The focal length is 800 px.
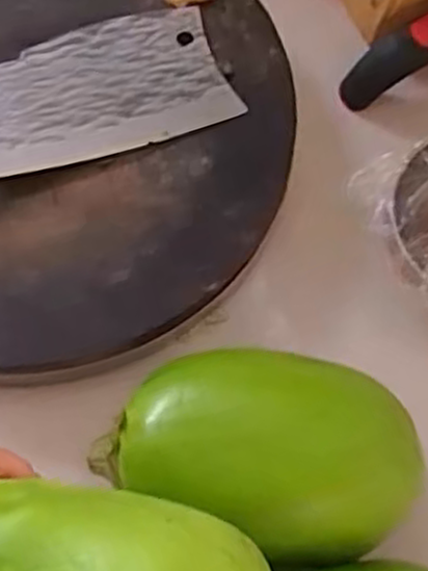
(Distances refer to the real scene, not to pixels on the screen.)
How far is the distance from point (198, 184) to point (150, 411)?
0.517 feet

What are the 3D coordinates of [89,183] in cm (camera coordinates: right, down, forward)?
(-7.8, -6.4, 50.7)

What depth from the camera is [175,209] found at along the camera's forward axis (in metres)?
0.51

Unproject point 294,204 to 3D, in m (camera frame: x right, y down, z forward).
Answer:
(0.059, -0.059, 0.584)

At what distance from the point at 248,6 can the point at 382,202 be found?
0.17 m

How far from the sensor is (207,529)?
0.34m

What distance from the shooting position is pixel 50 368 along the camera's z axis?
482 millimetres

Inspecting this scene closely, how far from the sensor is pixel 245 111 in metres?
0.53

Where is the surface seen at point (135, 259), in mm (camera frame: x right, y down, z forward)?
(-48, -16, 493)

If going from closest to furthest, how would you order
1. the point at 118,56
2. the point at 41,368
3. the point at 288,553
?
the point at 288,553 → the point at 41,368 → the point at 118,56

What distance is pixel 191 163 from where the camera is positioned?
1.686 feet

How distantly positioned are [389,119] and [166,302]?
223 mm

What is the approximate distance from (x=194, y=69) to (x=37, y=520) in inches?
12.19

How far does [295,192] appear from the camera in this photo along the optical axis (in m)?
0.58

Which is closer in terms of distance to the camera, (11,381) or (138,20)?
(11,381)

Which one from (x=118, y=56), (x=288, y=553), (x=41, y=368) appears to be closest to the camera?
(x=288, y=553)

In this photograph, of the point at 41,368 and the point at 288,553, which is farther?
the point at 41,368

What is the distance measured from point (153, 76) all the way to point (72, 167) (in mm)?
82

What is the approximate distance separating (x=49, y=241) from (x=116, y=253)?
4.2 cm

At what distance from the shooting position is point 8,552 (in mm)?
349

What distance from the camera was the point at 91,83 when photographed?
1.714ft

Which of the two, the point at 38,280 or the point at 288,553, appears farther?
the point at 38,280

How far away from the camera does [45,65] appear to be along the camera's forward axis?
0.53m
